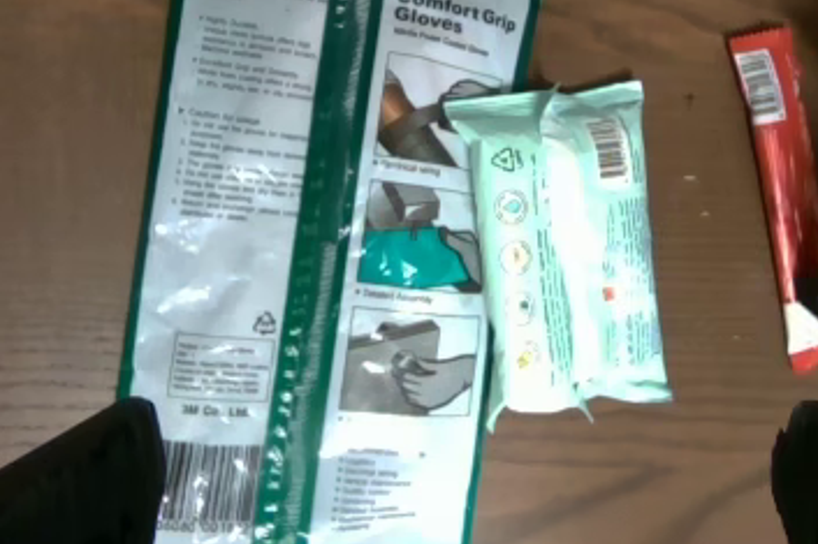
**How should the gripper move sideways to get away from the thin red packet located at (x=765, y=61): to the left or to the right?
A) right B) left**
B

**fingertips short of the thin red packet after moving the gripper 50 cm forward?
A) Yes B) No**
B

